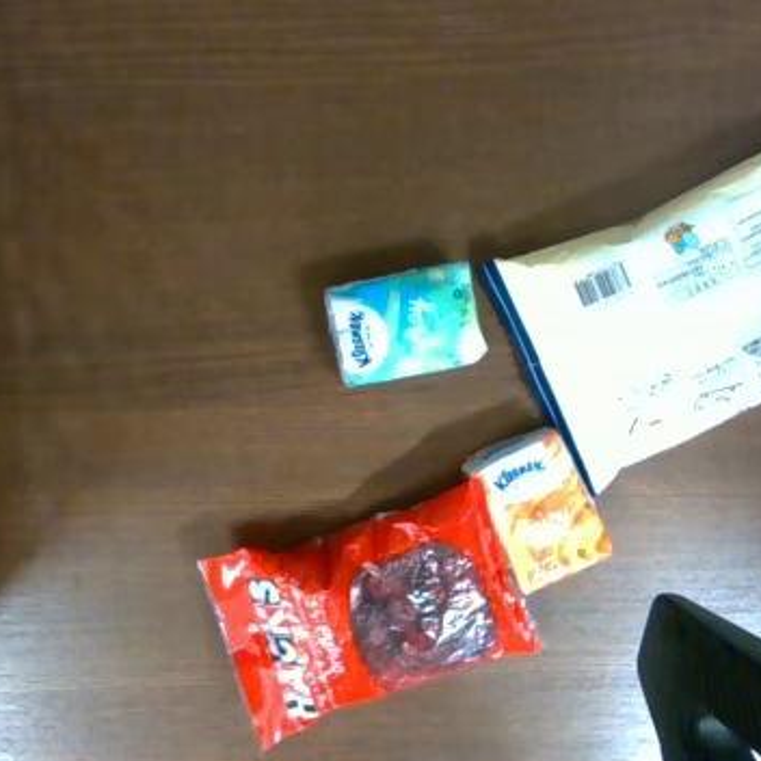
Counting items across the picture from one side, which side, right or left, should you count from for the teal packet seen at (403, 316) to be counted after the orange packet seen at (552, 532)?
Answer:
right
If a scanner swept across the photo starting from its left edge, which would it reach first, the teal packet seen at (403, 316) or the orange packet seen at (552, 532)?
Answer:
the teal packet
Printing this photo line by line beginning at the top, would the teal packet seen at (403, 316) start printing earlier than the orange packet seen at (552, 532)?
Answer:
yes
